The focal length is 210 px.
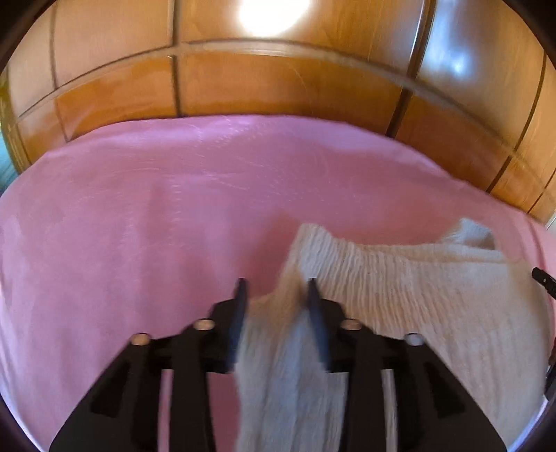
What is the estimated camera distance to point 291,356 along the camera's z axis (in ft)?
0.338

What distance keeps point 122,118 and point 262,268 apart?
1.426 feet

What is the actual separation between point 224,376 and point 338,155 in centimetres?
27.6

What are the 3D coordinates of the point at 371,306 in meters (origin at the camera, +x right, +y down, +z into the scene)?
(0.060, 0.048, 0.124)

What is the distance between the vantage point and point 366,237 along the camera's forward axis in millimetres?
188

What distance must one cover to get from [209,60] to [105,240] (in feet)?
0.987

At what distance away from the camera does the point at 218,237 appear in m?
0.171

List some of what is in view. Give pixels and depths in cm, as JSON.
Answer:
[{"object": "white sweater", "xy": [399, 296], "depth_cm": 12.6}]

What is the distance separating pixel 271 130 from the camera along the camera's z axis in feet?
0.924

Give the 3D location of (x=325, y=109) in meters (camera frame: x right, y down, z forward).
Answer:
(0.078, -0.206, 0.313)

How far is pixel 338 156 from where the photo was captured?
270mm

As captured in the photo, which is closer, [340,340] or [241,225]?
[340,340]

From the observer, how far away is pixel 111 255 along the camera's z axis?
0.144 metres

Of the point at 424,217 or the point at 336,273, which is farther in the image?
the point at 424,217

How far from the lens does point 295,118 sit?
0.301 metres

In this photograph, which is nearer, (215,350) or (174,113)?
(215,350)

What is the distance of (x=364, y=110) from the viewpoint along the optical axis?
0.303 m

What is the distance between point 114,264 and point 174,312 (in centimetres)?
7.3
